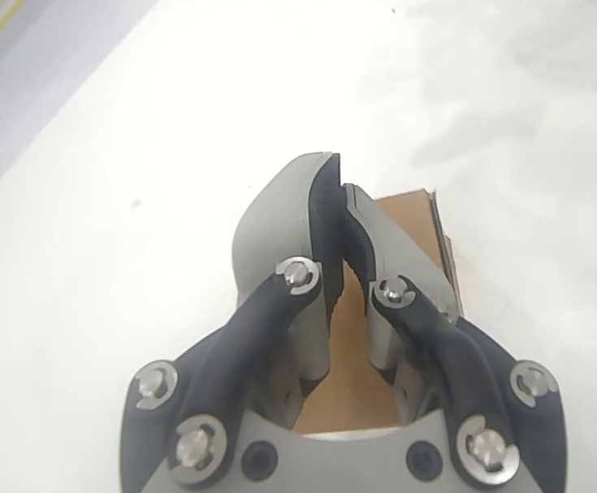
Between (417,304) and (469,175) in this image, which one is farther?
(469,175)

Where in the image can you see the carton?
[408, 227]

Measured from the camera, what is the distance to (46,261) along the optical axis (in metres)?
0.36

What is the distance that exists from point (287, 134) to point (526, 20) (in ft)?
0.60

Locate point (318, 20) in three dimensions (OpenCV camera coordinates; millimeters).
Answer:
(15, -185, 298)

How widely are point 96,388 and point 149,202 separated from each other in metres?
0.14

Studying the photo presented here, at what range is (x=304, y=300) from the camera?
0.09 metres

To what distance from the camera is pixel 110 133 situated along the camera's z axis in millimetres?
371

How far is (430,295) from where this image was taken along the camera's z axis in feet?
0.30

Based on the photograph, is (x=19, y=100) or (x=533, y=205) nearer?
(x=533, y=205)

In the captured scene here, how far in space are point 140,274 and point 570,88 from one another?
0.32 meters

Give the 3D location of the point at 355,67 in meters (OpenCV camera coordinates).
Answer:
(0.041, -0.132, 0.271)

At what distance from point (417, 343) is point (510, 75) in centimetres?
21.5

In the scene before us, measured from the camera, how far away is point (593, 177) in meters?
0.19

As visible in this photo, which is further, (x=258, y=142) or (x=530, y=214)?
(x=258, y=142)

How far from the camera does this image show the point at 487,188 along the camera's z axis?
210 millimetres

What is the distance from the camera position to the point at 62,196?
37.5 centimetres

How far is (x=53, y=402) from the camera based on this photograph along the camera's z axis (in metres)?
0.31
